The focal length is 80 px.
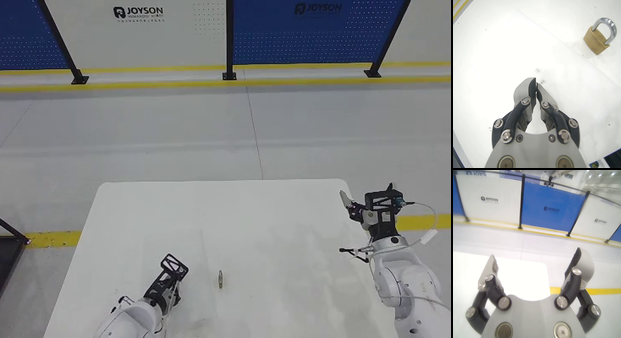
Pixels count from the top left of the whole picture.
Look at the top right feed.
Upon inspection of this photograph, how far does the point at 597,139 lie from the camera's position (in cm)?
13.9

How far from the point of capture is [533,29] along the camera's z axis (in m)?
0.176

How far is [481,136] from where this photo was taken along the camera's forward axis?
0.673 ft

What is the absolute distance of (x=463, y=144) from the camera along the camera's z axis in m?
0.224

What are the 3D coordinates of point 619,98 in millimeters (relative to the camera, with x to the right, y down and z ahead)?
(160, 28, 133)

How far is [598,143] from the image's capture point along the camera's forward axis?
13.8 cm

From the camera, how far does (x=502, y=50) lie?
0.638ft

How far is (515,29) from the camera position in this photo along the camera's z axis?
0.187 m

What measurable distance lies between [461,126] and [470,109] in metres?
0.077

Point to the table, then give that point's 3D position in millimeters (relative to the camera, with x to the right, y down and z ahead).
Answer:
[490,55], at (-126, -76, 204)

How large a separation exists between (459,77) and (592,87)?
369mm

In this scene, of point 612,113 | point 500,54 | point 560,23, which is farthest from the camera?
point 500,54

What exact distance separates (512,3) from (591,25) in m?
0.206

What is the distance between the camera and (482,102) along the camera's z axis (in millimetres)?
207

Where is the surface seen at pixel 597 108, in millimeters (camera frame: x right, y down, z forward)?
(120, 49, 141)

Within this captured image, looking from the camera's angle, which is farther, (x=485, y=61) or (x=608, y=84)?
(x=485, y=61)

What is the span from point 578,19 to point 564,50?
7.3cm

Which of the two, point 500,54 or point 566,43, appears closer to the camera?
point 566,43
